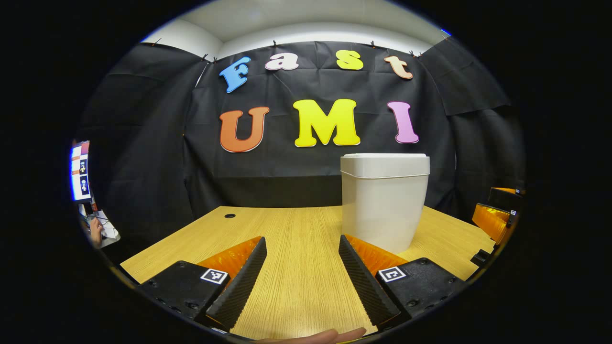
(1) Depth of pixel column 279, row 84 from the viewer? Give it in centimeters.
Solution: 73.4 cm
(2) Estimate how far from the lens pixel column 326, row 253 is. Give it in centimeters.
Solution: 34.5 cm
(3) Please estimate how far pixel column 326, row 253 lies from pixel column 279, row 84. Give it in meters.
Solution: 0.932 m
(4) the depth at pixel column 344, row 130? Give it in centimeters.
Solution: 72.2 cm
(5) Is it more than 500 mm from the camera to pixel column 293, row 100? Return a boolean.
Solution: true
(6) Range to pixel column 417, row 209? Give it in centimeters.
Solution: 25.8 cm
